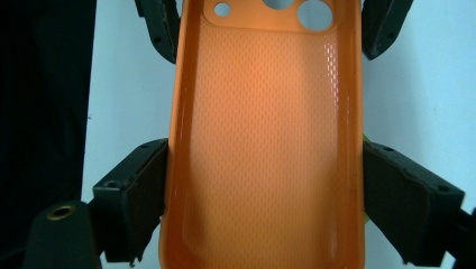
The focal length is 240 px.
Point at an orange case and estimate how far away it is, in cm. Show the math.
Position in the image: (265, 204)
Edge pixels: (170, 134), (362, 134)
Size in the image = 362 − 170 = 192 px
Actual size ≈ 6.7 cm
Distance = focal length × actual size / size in the image = 240 × 6.7 / 192 = 8.4 cm
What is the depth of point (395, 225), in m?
0.068
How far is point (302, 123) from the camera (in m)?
0.092
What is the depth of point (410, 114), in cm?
18.2
